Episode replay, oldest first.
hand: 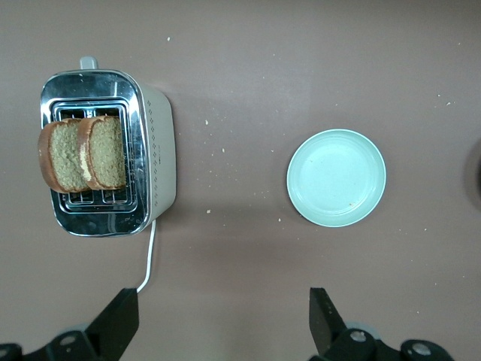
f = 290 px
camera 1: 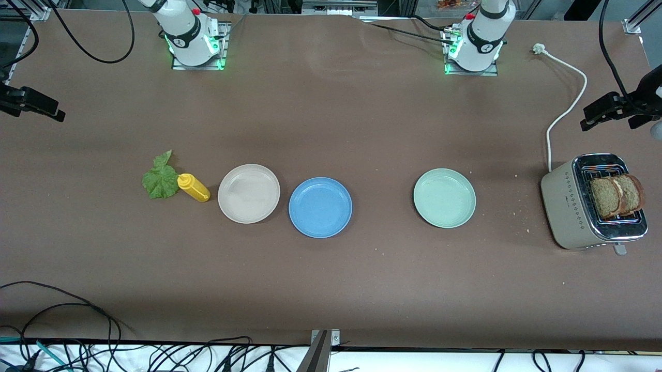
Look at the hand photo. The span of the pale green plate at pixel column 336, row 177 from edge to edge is 20.1 cm.
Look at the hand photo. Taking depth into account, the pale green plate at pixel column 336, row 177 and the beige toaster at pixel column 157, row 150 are 35.6 cm apart.
